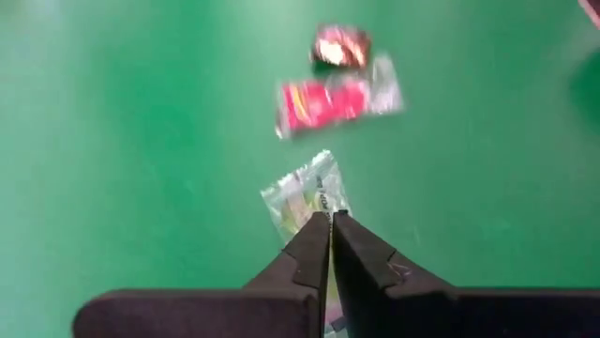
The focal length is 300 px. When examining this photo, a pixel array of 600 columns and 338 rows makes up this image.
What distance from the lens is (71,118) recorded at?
0.185m

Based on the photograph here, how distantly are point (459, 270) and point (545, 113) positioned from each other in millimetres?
114

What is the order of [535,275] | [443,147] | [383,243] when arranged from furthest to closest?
[443,147] > [535,275] > [383,243]

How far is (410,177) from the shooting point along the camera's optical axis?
16.6cm

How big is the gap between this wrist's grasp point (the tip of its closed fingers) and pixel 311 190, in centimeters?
5.4

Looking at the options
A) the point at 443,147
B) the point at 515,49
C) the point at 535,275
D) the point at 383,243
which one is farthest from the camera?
the point at 515,49

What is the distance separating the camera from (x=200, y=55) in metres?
0.202

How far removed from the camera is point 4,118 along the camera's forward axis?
0.609 feet

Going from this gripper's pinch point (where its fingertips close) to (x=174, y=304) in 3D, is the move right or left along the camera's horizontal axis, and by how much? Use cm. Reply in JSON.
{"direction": "left", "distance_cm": 2.5}

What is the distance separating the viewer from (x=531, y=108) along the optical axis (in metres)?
0.182

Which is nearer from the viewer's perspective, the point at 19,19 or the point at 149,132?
the point at 149,132

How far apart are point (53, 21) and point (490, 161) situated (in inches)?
12.09

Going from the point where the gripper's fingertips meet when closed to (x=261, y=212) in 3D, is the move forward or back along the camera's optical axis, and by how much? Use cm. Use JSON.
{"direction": "forward", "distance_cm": 5.0}

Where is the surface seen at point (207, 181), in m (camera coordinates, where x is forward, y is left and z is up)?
(0.167, 0.052, -0.005)

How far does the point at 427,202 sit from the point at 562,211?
71 millimetres

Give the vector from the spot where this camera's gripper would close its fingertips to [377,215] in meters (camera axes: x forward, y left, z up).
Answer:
(0.048, -0.029, -0.004)

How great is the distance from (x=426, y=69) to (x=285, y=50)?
92mm

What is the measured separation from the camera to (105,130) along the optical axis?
181 millimetres

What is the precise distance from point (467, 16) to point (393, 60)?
0.070 metres

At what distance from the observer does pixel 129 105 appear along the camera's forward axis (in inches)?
7.39

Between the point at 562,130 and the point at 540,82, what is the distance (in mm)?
35

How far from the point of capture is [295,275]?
6.3 centimetres

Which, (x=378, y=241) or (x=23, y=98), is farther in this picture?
(x=23, y=98)

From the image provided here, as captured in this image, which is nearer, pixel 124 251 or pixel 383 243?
pixel 383 243

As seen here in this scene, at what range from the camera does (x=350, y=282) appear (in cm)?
8.0

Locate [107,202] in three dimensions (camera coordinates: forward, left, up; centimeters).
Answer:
(16.3, 10.6, -1.6)

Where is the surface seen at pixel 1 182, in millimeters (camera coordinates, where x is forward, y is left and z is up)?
(169, 169, -6)
